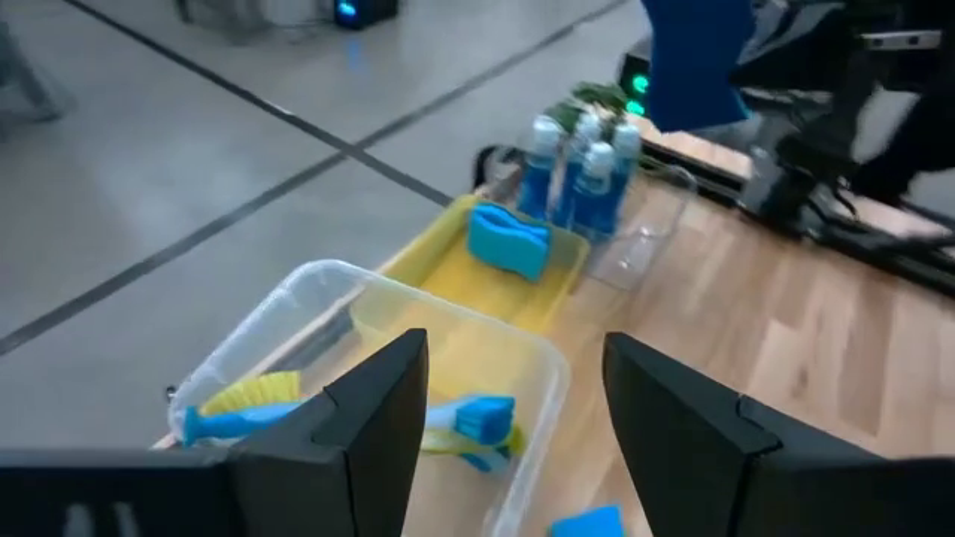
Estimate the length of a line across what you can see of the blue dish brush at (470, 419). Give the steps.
True size: about 3.3 cm
Edge pixels: (470, 397), (470, 437)
Size in the image = 437 - 397 = 40 px
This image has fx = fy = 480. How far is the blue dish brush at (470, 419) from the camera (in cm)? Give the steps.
Depth = focal length * true size / size in the image = 480 * 3.3 / 40 = 39.6 cm
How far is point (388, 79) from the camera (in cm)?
287.7
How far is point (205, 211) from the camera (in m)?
1.962
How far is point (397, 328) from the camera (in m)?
0.475
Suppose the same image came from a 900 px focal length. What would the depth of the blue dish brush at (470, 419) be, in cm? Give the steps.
Depth = focal length * true size / size in the image = 900 * 3.3 / 40 = 74.2 cm
